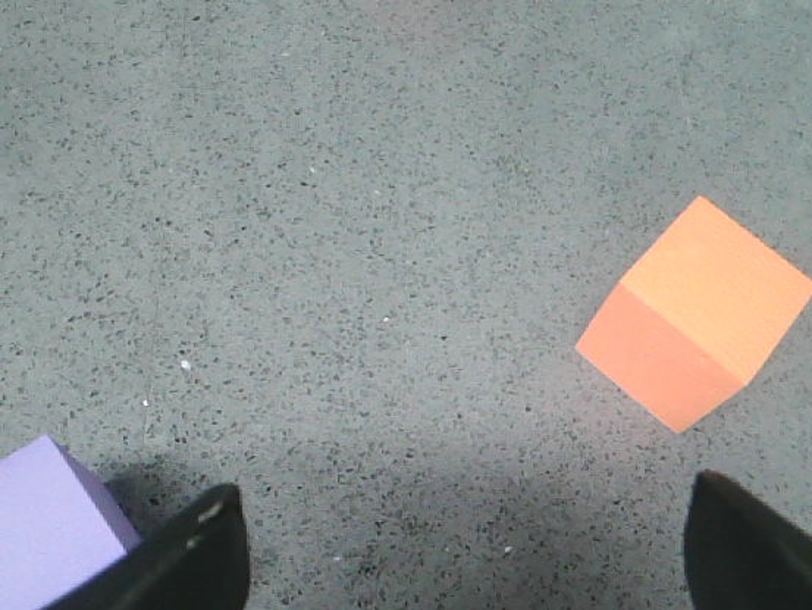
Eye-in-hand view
How far past the fingertips, in the pointing direction, is the orange cube at (698, 312)? Reply in plain English.
Answer: 163 millimeters along the approach axis.
gripper pushed 100 millimeters where it points... still short of the purple cube at (52, 531)? Yes or no?
Answer: No.
L/R offset to the orange cube at (698, 312) from the tips? Reply in plain English.
Answer: That's 84 millimeters to the right.
Relative to the hand, does the purple cube at (52, 531) fall on the left or right? Reply in plain English.
Answer: Left, as far as I can tell.
